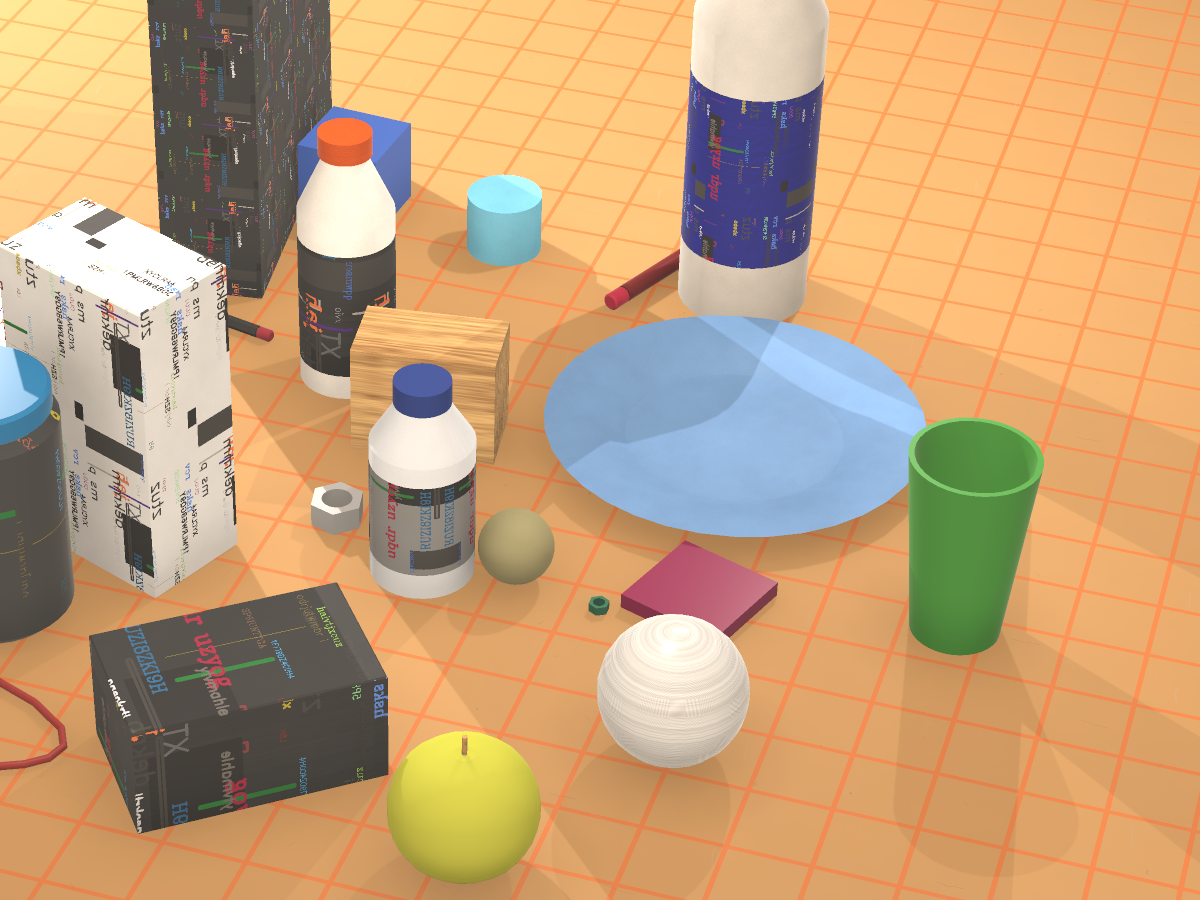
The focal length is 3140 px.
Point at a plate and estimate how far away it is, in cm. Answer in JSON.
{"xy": [733, 426], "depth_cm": 174.7}
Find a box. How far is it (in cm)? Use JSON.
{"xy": [239, 706], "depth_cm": 145.0}
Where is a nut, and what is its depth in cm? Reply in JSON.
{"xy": [598, 605], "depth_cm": 161.9}
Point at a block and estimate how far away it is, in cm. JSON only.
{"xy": [439, 345], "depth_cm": 169.4}
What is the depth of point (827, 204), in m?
1.952
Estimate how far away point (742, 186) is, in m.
1.782
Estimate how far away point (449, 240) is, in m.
1.903
